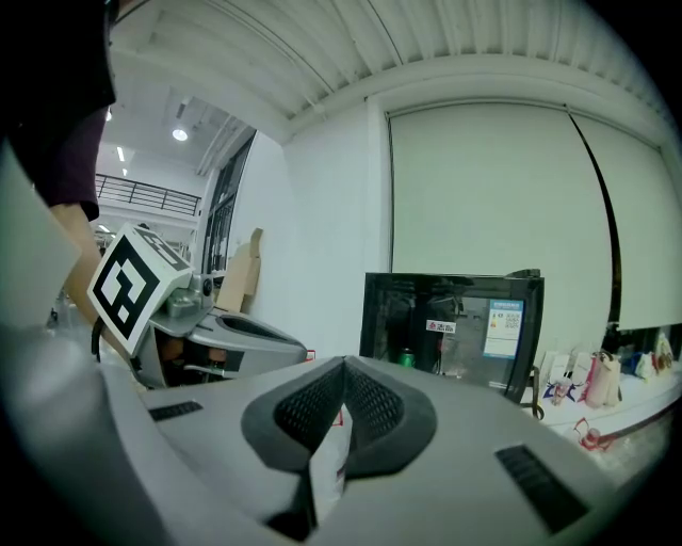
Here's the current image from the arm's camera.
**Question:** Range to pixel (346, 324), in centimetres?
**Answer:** 102 centimetres

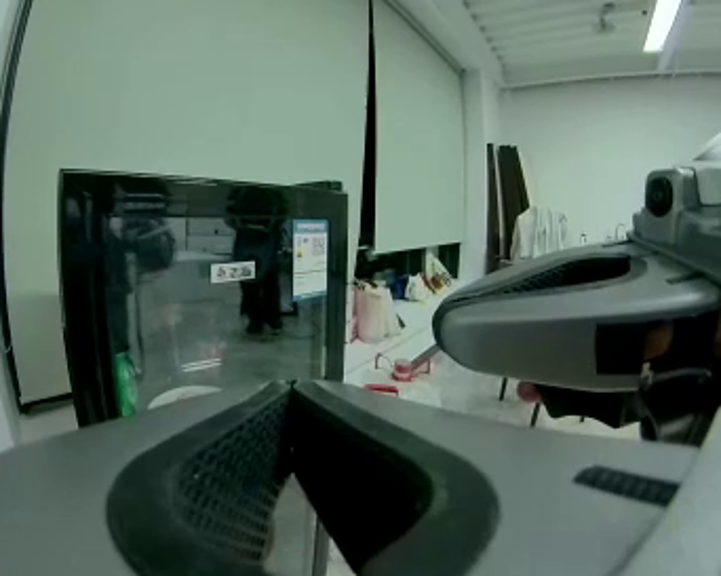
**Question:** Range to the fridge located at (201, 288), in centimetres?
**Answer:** 34 centimetres

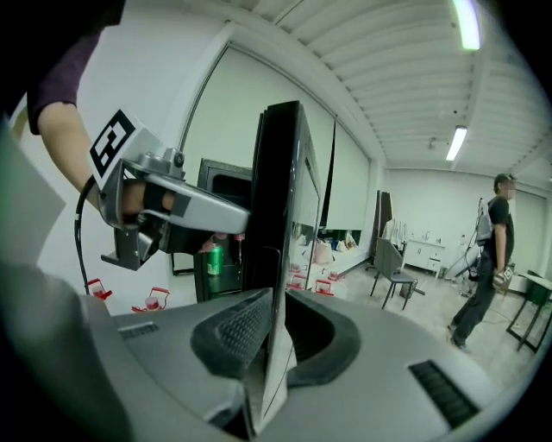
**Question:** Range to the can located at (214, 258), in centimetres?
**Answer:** 51 centimetres

